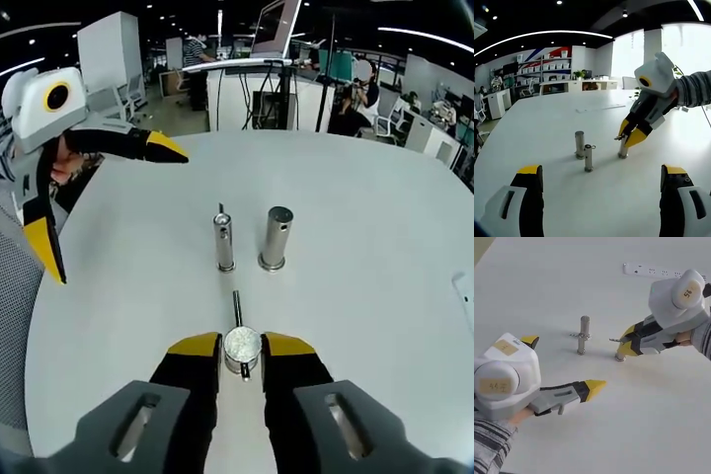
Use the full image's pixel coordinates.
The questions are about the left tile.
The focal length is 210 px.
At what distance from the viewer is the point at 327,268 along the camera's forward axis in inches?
7.90

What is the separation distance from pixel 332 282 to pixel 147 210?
0.777ft

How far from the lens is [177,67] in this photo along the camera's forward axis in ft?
10.262

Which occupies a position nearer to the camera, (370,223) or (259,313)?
(259,313)

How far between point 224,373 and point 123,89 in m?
3.441

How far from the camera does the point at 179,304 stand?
17.6 centimetres

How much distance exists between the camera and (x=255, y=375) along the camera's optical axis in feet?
0.444

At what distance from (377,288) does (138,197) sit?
1.079ft

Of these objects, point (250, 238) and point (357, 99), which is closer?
point (250, 238)

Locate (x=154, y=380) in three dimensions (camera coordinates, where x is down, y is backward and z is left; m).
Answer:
(0.055, -0.062, 0.031)

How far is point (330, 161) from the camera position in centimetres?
35.3

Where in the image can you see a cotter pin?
(237,306)

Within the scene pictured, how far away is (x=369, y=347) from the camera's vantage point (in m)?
0.142

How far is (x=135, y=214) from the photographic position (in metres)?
0.253

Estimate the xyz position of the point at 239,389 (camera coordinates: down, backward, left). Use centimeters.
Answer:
(11.5, -12.8, -0.3)

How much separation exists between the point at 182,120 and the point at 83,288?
3194 millimetres

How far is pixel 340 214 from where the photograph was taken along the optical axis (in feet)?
0.834

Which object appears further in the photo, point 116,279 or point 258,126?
point 258,126
